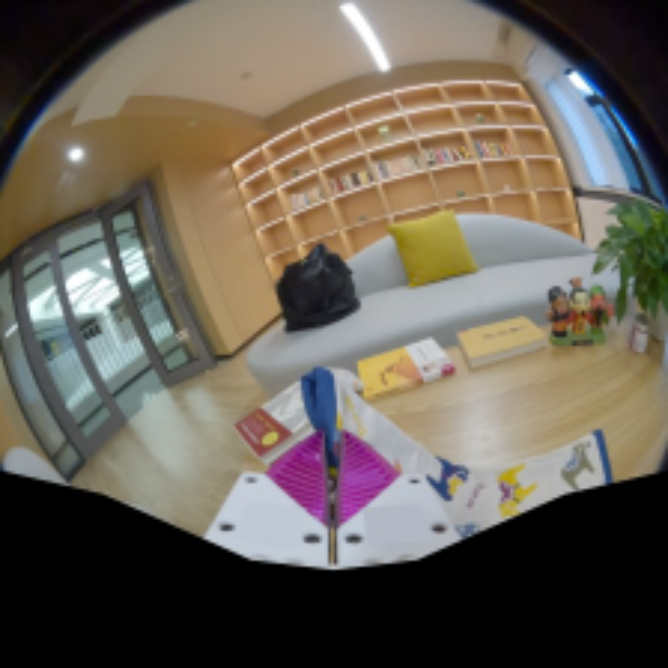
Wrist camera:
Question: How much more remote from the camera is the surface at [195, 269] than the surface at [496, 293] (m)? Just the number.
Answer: 1.26

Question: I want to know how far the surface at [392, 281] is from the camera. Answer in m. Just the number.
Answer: 1.43

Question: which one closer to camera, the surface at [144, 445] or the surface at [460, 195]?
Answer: surface at [144, 445]

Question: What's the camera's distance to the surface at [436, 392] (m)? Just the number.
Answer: 0.47

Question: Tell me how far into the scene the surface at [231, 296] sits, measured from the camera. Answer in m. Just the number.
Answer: 2.59

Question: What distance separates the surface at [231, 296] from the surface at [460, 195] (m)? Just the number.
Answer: 2.71

